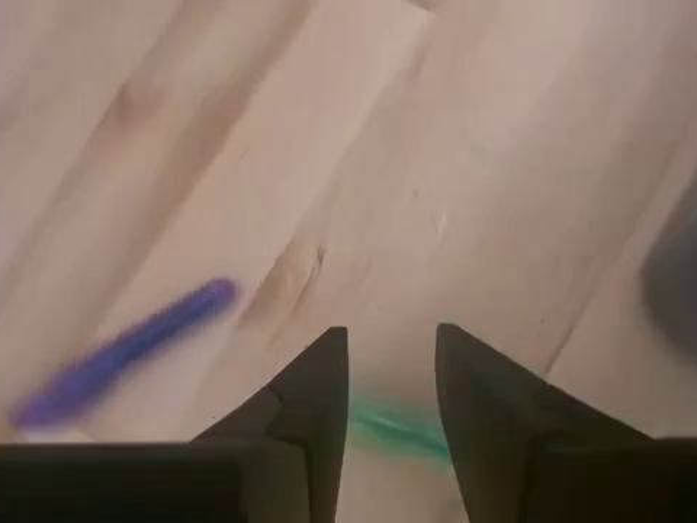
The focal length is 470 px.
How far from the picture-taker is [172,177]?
6.97 inches

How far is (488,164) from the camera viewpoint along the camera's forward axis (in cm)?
15.9

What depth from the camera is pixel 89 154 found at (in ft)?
0.602

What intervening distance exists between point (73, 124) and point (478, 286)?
0.168 meters

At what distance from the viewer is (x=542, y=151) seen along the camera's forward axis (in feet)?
0.512

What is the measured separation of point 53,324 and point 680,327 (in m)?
0.213

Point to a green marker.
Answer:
[398,429]

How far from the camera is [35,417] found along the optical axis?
0.544 ft

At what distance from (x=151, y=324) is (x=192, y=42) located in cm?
11.0

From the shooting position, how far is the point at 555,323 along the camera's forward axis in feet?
0.477

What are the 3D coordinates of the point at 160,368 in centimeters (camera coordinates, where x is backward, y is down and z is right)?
(-16.7, 3.8, -6.7)

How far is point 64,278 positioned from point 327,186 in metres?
0.106

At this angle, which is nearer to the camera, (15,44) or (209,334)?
(209,334)

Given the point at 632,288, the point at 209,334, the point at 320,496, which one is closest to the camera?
the point at 320,496

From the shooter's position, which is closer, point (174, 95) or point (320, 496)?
point (320, 496)

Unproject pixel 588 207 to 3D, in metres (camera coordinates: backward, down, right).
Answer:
(-0.150, -0.017, 0.077)

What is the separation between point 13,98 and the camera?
193mm

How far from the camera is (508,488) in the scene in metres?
0.069
